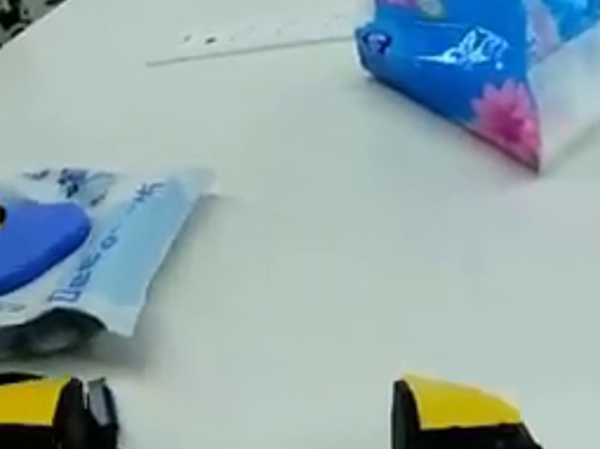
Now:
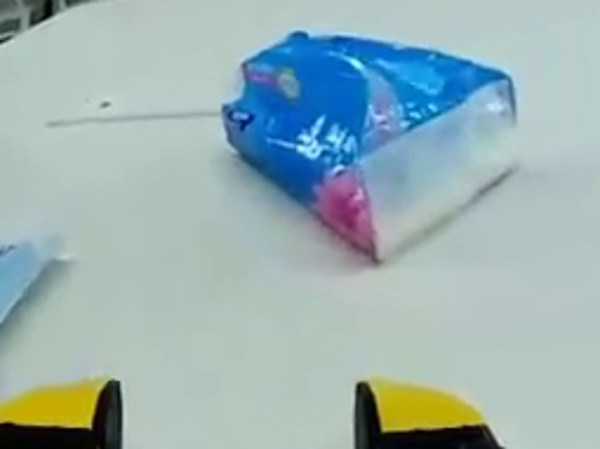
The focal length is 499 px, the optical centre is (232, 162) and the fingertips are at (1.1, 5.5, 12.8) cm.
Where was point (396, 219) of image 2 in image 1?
[558, 131]
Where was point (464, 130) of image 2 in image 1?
out of view
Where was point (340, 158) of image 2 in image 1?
[500, 72]
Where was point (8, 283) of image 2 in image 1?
[162, 222]
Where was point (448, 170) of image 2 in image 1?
[595, 84]
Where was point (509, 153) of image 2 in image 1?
out of view
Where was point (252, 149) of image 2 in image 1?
[394, 69]
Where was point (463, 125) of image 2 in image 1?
out of view
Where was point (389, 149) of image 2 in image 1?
[550, 62]
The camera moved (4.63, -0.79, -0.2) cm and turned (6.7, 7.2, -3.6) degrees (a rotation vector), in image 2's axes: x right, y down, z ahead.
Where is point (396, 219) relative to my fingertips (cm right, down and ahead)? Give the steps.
Same point in image 1: (558, 131)
Lens distortion: too large to triangulate
Depth by eye ≈ 20.0 cm
Right of the camera ≈ 6.9 cm
Down from the camera ≈ 2.4 cm
Offset = (right, down, depth) - fingertips = (6.9, 2.4, 20.0) - (1.1, 5.5, 12.8) = (5.8, -3.1, 7.2) cm
Would closing now pinch that exact spot? no
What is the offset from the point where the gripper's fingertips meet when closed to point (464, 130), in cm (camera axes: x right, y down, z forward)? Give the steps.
Same point in image 1: out of view, so can't triangulate
Depth by eye ≈ 20.5 cm
Right of the camera ≈ 10.3 cm
Down from the camera ≈ -1.4 cm
Offset = (right, down, depth) - fingertips = (10.3, -1.4, 20.5) - (1.1, 5.5, 12.8) = (9.2, -6.9, 7.7) cm
Would closing now pinch that exact spot? no
